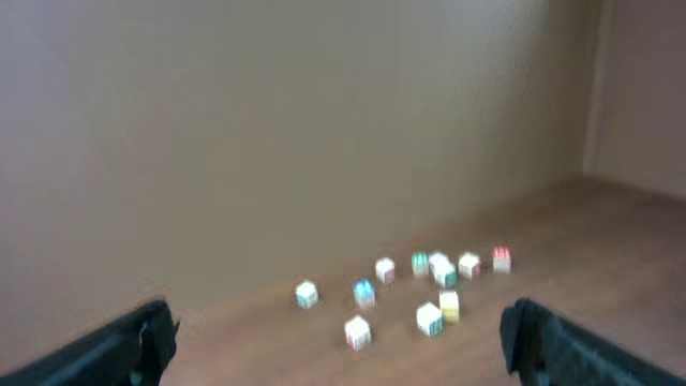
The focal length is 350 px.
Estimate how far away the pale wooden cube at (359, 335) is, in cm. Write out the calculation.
Real span ≈ 4.6 cm
Endpoints: (351, 320), (364, 345)
Span in pixels = √((364 − 351)² + (345 − 320)²) = 28 px
Depth = focal length × real span / span in pixels = 350 × 4.6 / 28 = 57.5 cm
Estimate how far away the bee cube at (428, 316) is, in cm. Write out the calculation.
Real span ≈ 4.8 cm
Endpoints: (422, 305), (437, 333)
Span in pixels = √((437 − 422)² + (333 − 305)²) = 32 px
Depth = focal length × real span / span in pixels = 350 × 4.8 / 32 = 52.5 cm
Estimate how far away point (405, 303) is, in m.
0.622
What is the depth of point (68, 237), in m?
0.576
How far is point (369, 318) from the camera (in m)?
0.602
